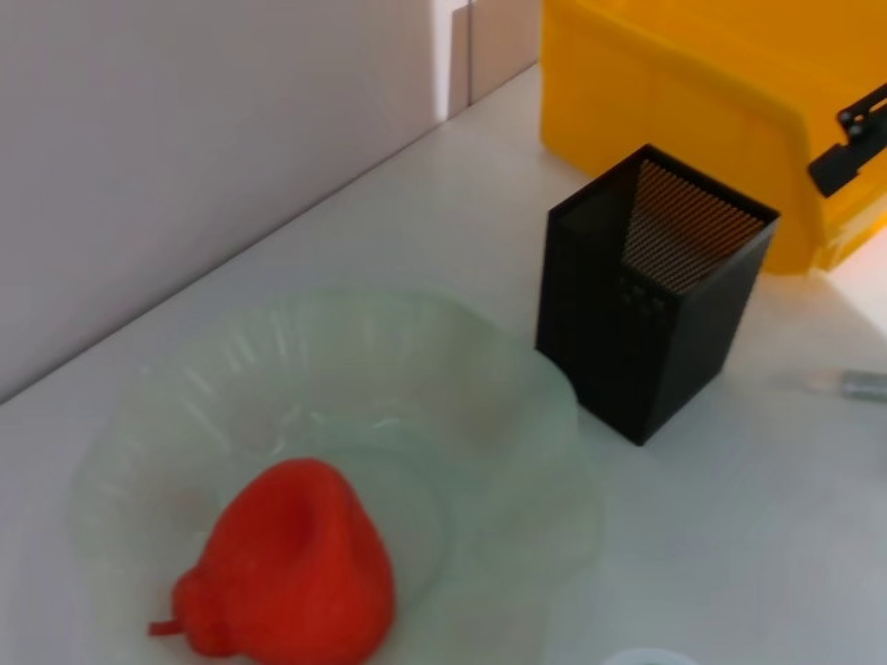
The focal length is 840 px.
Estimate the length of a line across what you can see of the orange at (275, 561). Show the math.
Real size ≈ 7.9 cm
Opposite edges: (198, 561), (390, 561)
Size in pixels = 390 − 198 = 192 px
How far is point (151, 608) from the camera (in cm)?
33.5
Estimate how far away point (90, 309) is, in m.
0.451
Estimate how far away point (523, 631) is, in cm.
32.8
